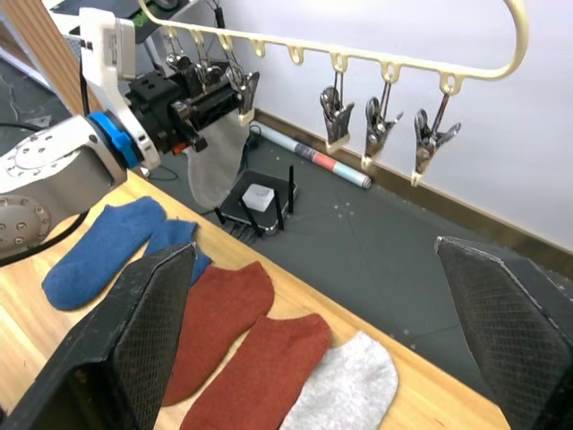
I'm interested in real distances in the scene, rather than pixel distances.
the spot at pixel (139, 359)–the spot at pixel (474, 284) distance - 7.6 cm
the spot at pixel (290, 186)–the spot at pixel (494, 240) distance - 71.5 cm
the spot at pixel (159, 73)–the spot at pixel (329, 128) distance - 14.5 cm
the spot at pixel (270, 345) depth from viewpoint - 35.8 cm
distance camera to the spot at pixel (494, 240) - 117.0 cm
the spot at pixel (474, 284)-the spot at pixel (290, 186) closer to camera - the spot at pixel (474, 284)
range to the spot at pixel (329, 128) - 24.8 cm
